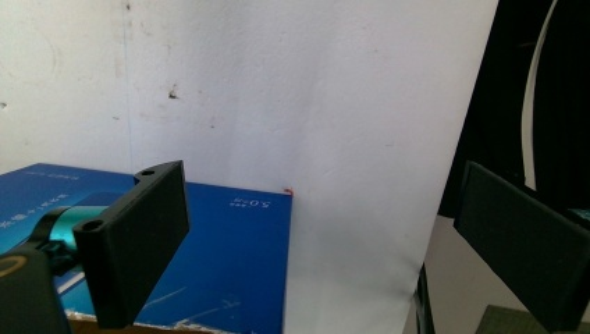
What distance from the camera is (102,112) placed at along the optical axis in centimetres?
26.9

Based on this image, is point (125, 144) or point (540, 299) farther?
point (125, 144)

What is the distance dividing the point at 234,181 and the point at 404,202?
164 millimetres

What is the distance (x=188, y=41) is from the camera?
9.83 inches

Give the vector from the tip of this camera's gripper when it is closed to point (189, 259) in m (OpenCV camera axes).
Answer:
(-0.073, 0.048, 0.068)

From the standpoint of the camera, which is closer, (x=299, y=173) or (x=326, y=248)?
(x=299, y=173)

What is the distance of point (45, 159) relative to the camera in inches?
11.18

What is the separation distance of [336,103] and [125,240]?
220mm

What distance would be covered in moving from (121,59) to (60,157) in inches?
4.53

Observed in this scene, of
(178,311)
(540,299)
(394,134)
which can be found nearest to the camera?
(540,299)

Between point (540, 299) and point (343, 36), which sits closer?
point (540, 299)

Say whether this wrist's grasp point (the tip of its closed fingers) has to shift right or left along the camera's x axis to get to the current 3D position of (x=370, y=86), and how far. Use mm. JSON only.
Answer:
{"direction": "right", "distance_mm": 55}

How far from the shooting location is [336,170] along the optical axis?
0.282m

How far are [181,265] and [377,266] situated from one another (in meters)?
0.211

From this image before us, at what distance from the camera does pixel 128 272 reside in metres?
0.069

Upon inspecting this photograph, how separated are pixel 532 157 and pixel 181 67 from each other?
0.402m

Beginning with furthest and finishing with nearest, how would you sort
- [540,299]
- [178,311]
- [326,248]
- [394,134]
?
[326,248]
[394,134]
[178,311]
[540,299]

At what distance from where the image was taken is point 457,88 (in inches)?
10.14

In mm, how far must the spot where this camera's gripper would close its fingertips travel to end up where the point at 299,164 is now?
167

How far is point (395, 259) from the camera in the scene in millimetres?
311

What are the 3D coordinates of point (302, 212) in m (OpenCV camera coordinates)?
(0.007, 0.044, 0.296)

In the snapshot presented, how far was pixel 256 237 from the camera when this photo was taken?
211 millimetres

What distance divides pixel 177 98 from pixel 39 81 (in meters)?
0.122

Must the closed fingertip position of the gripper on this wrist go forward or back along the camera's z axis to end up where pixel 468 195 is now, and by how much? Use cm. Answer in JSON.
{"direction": "back", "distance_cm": 1.8}

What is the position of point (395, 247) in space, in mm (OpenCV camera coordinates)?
(102, 81, 306)

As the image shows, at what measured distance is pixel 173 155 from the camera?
0.280 metres

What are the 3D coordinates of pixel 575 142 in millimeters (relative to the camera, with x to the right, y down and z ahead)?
(311, -27, 333)
